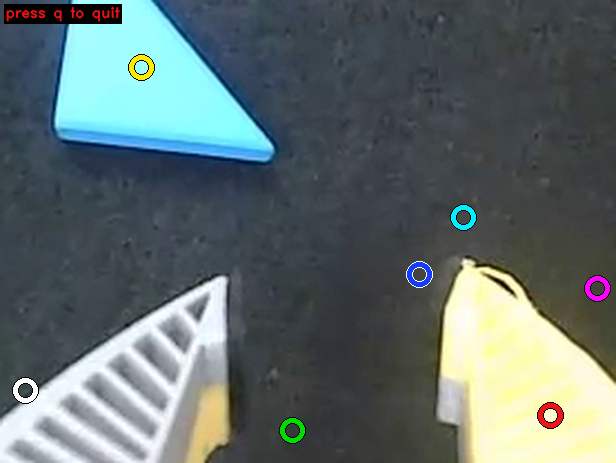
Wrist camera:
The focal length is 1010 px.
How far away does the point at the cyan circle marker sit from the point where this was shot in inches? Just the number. 6.6
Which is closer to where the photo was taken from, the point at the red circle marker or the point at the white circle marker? point at the red circle marker
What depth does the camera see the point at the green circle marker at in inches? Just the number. 6.3
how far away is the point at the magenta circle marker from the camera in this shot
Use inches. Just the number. 6.7
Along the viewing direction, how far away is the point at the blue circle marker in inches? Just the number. 6.5
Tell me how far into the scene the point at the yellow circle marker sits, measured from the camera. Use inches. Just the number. 6.1
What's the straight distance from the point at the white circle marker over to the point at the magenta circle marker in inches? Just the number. 3.7
